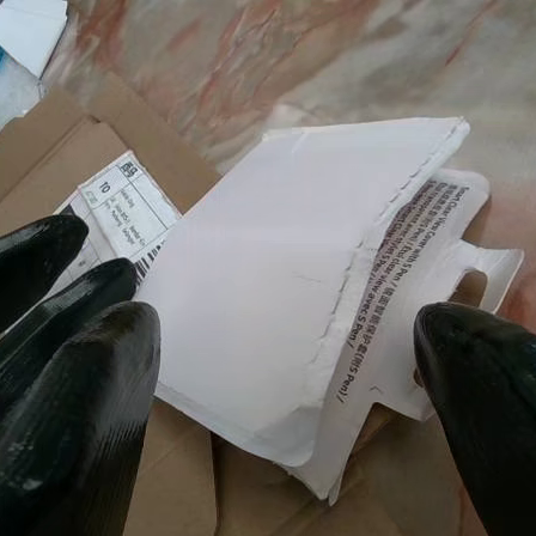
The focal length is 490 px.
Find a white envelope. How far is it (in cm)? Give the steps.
Pixel: (278, 288)
Edge pixels: (226, 439), (429, 119)
Size in pixels = sqrt((429 - 226)^2 + (439 - 119)^2) = 379 px
Real size: about 9.8 cm
Depth = focal length * real size / size in pixels = 490 * 9.8 / 379 = 12.7 cm
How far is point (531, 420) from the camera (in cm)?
6.3
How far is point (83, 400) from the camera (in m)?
0.063
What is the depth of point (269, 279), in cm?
12.3
